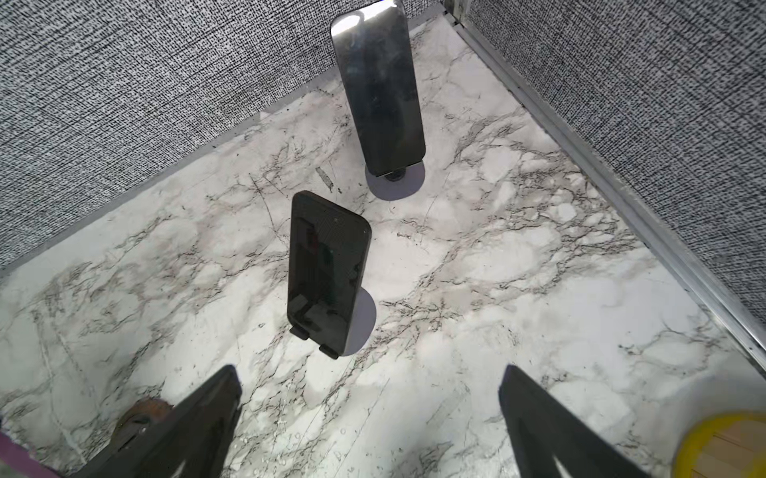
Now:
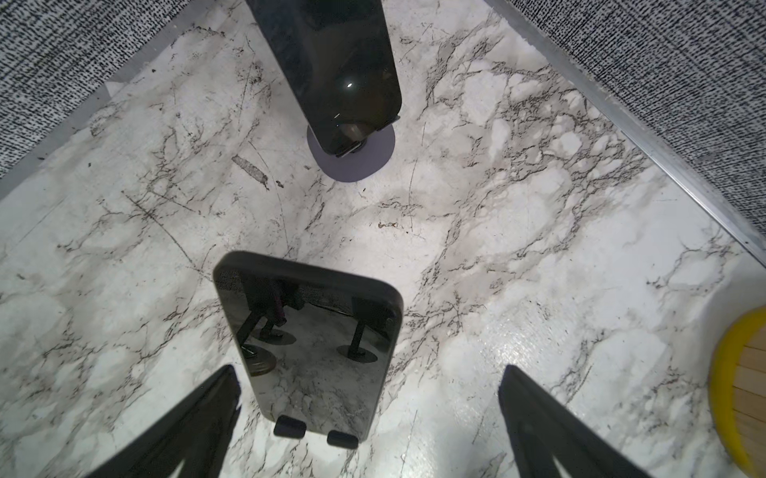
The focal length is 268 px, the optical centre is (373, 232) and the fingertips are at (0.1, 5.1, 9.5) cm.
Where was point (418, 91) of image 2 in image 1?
[450, 150]
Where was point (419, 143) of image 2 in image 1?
[441, 185]
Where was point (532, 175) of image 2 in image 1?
[526, 228]
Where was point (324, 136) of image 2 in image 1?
[370, 162]
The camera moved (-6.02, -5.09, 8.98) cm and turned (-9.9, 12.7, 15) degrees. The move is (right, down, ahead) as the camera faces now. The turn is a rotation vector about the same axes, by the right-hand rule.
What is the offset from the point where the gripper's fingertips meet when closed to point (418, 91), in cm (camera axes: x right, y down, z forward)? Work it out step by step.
In image 1: (450, 150)
Lens distortion: small
Corrected for the turn = (450, 150) rotated by (9.9, -12.7, -15) degrees = (362, 89)
Disparity in x = 362 - 418 = -56 px
Pixels from centre = 362 - 373 = -11 px
Depth = (focal length * move right - pixels from centre * move ahead) / disparity = (268 * (-6.02) - (-11) * 8.98) / (-56) = (-1613.36 - (-98.78)) / (-56) = -1514.58 / (-56) = 27.0 cm
Right of the camera ~ 4.6 cm
Down from the camera ~ -13.2 cm
From the fingertips = (right, down, depth) - fingertips = (4.6, -13.2, 27.0) - (0.1, 5.1, 9.5) = (4.5, -18.3, 17.5) cm
If I closed now, would that point be between the fingertips? no
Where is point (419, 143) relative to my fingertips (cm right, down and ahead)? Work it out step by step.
In image 1: (441, 185)
Lens distortion: small
Corrected for the turn = (441, 185) rotated by (9.9, -12.7, -15) degrees = (362, 129)
Disparity in x = 362 - 419 = -57 px
Pixels from centre = 362 - 373 = -11 px
Depth = (focal length * move right - pixels from centre * move ahead) / disparity = (268 * (-6.02) - (-11) * 8.98) / (-57) = (-1613.36 - (-98.78)) / (-57) = -1514.58 / (-57) = 26.6 cm
Right of the camera ~ 4.5 cm
Down from the camera ~ -8.2 cm
From the fingertips = (right, down, depth) - fingertips = (4.5, -8.2, 26.6) - (0.1, 5.1, 9.5) = (4.4, -13.3, 17.1) cm
If I closed now, would that point be between the fingertips? no
